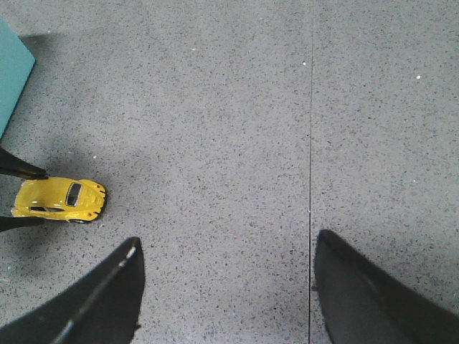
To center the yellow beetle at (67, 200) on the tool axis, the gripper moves 170 millimetres to the left and 94 millimetres down.
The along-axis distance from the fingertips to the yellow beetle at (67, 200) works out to 232 millimetres.
